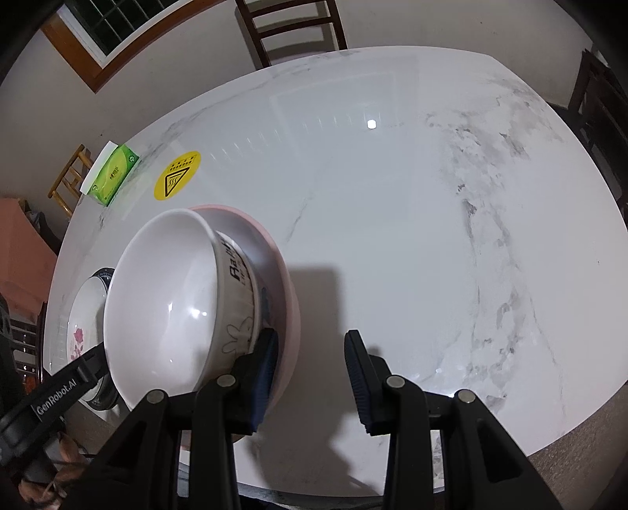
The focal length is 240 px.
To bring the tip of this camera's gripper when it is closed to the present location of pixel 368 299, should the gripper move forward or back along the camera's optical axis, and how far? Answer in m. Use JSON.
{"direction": "forward", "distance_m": 0.049}

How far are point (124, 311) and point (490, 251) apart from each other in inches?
11.19

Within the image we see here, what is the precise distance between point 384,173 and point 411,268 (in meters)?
0.100

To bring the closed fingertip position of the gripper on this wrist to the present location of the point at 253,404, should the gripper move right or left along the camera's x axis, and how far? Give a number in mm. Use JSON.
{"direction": "left", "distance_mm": 19}

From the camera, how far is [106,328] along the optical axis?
11.5 centimetres

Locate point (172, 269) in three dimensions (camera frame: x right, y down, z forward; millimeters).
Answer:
(-95, -1, 147)

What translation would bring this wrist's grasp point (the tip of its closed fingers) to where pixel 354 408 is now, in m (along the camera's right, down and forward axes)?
(0.031, 0.063, 0.023)

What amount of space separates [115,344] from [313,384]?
14.5cm

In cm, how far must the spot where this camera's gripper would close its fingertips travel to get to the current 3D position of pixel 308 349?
5.3

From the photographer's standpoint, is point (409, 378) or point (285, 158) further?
point (285, 158)

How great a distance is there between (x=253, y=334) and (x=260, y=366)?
21mm

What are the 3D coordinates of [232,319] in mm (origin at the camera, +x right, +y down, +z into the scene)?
(-32, 20, 94)

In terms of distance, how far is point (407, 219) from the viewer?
0.192 meters

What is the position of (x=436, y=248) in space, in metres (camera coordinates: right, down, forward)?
(0.102, -0.018, 0.176)

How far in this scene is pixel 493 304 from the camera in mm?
148

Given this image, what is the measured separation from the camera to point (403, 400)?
0.216ft

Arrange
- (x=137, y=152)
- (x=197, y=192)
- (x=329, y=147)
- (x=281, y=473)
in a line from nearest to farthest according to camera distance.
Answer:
(x=281, y=473)
(x=329, y=147)
(x=197, y=192)
(x=137, y=152)

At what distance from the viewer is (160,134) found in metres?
0.413

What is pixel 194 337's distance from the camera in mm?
154

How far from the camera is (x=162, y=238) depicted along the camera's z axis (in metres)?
0.135

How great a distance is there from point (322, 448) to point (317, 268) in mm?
145

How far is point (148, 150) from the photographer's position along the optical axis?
400 mm

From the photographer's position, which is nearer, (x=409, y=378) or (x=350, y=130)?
(x=409, y=378)

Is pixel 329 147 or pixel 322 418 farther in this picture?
pixel 329 147

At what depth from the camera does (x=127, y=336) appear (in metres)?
0.125

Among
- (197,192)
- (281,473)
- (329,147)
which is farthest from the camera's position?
(197,192)

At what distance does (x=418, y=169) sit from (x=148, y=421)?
0.872 ft
